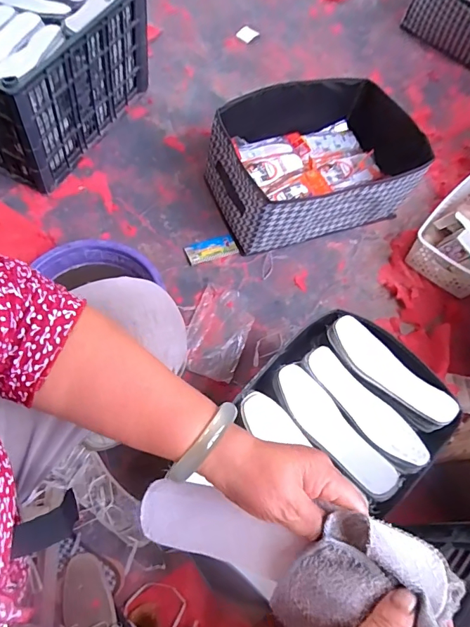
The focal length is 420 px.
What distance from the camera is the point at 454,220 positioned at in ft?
3.628

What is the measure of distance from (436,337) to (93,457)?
30.59 inches

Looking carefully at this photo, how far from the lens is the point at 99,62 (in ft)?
3.392

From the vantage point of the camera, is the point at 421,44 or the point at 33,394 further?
the point at 421,44

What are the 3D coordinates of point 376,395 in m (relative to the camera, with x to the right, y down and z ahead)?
(0.227, 0.145, 0.733)

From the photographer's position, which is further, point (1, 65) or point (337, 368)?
point (1, 65)

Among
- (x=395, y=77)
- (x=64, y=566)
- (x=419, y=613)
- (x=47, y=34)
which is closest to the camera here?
(x=419, y=613)

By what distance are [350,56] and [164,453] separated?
1.491 m

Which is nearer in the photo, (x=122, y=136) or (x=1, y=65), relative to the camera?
(x=1, y=65)

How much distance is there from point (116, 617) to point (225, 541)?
0.469 meters

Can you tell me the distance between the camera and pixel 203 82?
1251 millimetres

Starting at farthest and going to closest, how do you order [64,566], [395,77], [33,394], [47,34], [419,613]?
[395,77] → [47,34] → [64,566] → [33,394] → [419,613]

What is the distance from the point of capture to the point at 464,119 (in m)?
1.441

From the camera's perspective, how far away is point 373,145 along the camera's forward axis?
116.4cm

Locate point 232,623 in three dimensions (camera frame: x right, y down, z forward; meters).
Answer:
(-0.010, 0.508, 0.648)

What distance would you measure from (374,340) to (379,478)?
0.234 meters

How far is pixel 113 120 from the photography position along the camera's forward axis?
1206mm

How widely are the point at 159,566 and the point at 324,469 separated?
0.554m

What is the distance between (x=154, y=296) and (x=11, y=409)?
0.179 m

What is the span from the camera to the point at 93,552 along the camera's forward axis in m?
0.680

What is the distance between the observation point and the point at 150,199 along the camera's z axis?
1.084m

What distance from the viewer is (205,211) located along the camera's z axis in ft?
3.559

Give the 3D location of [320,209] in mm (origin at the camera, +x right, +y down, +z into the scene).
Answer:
(167, -211, 944)
